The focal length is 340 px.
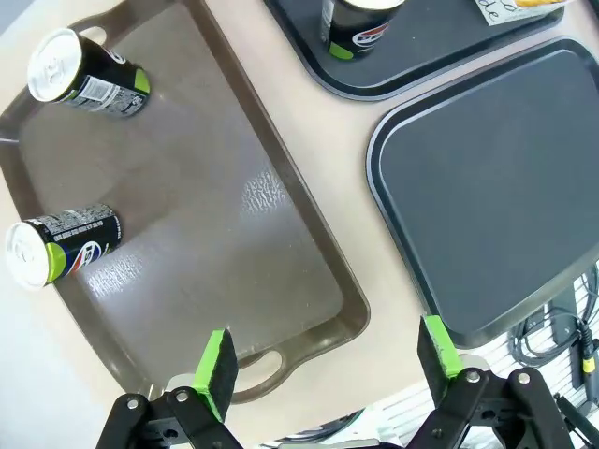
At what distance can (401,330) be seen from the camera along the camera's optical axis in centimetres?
33.1

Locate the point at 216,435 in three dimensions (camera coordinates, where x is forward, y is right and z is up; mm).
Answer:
(85, -24, -60)

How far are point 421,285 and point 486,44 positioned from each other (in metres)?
0.255

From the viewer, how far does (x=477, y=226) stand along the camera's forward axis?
0.305 metres

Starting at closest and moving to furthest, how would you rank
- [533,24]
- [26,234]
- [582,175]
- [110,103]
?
[26,234], [110,103], [533,24], [582,175]

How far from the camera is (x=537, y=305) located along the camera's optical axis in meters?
0.324

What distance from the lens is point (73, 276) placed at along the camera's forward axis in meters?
0.314

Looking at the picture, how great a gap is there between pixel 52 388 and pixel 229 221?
38.5cm

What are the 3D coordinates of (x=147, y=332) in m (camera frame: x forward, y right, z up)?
(0.329, -0.164, -0.111)

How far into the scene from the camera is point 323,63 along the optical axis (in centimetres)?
27.4

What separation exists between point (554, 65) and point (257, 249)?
1.257 ft

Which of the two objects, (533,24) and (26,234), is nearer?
(26,234)

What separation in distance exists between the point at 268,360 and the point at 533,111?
383 millimetres

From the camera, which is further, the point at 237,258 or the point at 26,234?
the point at 237,258

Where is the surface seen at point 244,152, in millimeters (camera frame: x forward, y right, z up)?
(290, -48, 67)

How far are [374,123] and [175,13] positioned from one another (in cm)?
21.7

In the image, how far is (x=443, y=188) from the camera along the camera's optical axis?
298 mm

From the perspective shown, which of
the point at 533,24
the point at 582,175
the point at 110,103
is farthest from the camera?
the point at 582,175

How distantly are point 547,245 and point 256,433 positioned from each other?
41.0 cm

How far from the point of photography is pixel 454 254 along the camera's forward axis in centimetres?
31.1

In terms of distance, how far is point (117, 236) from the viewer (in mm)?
291

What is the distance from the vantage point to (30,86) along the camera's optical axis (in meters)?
0.165

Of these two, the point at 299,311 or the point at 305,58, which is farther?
the point at 299,311
